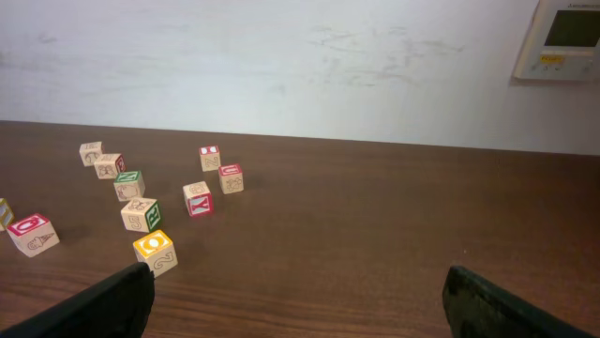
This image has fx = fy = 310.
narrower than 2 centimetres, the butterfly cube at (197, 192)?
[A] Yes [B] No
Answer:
B
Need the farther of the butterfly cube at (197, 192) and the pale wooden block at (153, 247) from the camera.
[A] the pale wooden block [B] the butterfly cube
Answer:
B
